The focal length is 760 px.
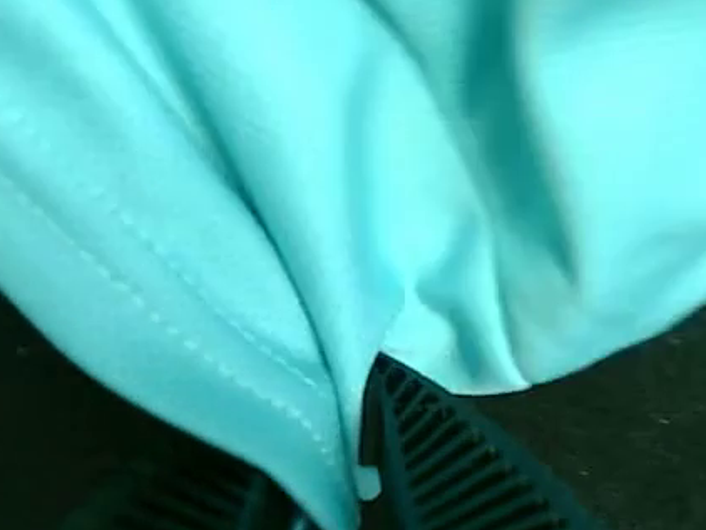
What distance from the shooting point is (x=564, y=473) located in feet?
0.495

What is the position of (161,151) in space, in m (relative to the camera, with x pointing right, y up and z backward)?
(-0.030, 0.018, -0.118)

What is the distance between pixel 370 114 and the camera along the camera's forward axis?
0.395ft

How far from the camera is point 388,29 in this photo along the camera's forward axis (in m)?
0.118

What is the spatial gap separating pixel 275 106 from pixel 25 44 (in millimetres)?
38

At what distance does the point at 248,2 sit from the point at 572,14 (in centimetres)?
4.9

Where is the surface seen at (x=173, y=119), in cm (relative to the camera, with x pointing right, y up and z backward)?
(-2.8, 2.3, -11.8)

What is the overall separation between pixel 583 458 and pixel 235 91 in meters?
0.096

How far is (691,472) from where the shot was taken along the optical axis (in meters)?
0.149

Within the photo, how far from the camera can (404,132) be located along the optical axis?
0.122 meters

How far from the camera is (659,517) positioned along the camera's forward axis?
15.4cm

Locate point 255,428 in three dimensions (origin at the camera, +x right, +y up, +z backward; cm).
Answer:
(-1.4, -2.3, -10.9)

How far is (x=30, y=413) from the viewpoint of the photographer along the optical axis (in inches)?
5.94

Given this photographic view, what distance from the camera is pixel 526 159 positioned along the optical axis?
120 millimetres

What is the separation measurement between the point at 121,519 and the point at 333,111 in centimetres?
6.5

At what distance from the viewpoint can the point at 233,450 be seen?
0.343ft

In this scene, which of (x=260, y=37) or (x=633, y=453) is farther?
(x=633, y=453)

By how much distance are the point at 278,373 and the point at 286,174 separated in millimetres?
31

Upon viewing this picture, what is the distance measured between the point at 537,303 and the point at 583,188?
21 mm

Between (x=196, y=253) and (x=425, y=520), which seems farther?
(x=196, y=253)
